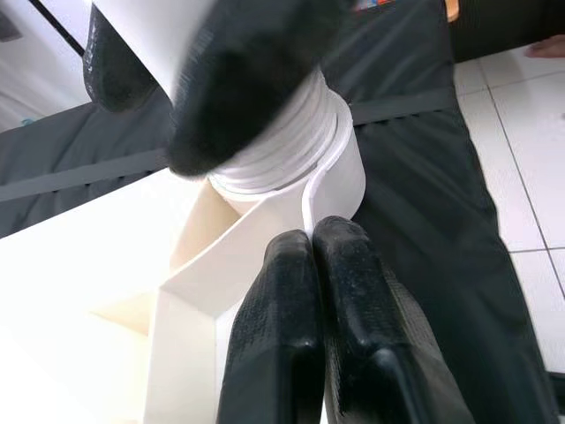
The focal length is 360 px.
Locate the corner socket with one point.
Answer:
(330, 171)

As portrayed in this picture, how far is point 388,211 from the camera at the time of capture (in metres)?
0.18

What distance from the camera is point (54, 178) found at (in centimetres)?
33.0

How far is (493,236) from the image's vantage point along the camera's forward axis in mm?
161

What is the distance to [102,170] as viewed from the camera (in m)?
0.30

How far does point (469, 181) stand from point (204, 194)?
0.434 ft

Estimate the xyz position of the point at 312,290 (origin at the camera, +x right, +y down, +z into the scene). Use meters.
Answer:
(0.004, 0.014, 0.063)

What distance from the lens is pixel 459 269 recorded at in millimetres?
158

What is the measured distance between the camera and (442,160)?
0.19 m

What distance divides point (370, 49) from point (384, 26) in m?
0.02

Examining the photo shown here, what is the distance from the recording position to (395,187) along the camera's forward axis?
0.628 ft

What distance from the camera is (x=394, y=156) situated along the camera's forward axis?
0.20 m

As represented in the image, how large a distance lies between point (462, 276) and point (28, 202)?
35.2cm

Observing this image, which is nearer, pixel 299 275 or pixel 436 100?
pixel 299 275

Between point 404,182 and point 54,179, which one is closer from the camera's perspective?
point 404,182

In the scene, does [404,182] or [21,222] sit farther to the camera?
[21,222]

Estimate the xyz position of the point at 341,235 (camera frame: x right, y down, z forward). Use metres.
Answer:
(0.011, 0.005, 0.077)

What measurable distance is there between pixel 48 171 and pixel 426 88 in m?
0.34
